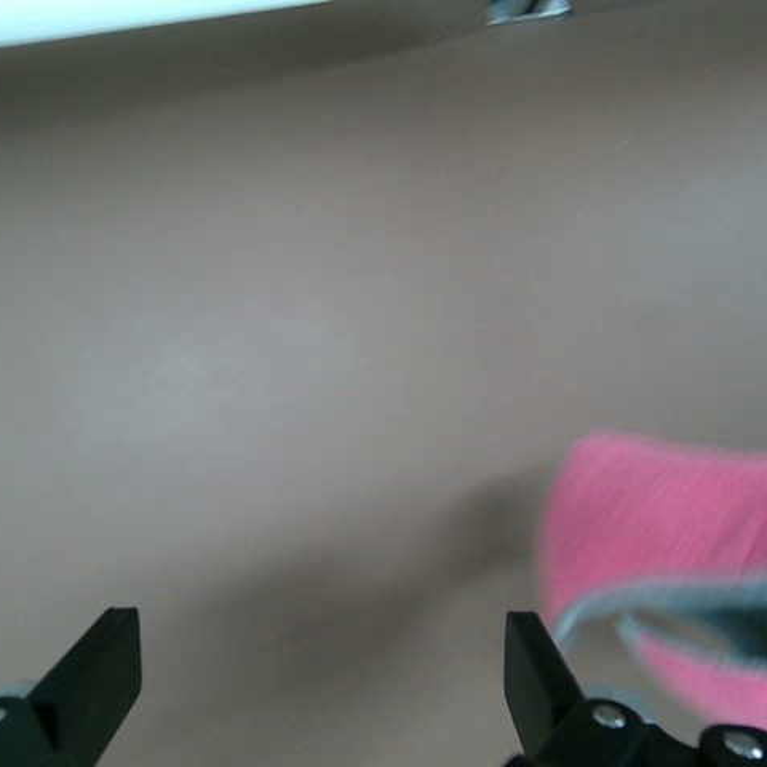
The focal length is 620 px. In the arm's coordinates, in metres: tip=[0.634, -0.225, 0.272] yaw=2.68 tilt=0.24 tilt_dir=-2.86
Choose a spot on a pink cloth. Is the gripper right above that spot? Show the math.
Pink cloth: at (695, 534)
Where the gripper would land: (281, 508)
Error right in the picture ≈ 0.144 m
Error up in the picture ≈ 0.010 m (measured in the arm's xy plane; from this camera angle, the point appears below the landing spot)
Picture right, in the arm's axes = (cos(yaw), sin(yaw)) = (cos(2.68), sin(2.68)) = (-0.895, 0.445)
Picture up, in the arm's axes = (-sin(yaw), cos(yaw)) = (-0.445, -0.895)
Move = error right × picture right + error up × picture up = 0.144 × (-0.895, 0.445) + 0.010 × (-0.445, -0.895) = (-0.133, 0.055) m
Goal = tip + move = (0.634, -0.225) + (-0.133, 0.055) = (0.501, -0.170) m
Distance to move = √((-0.133)² + 0.055²) = 0.144 m
Lined up (within 0.02 m)? 0.144 ≥ 0.02, so no
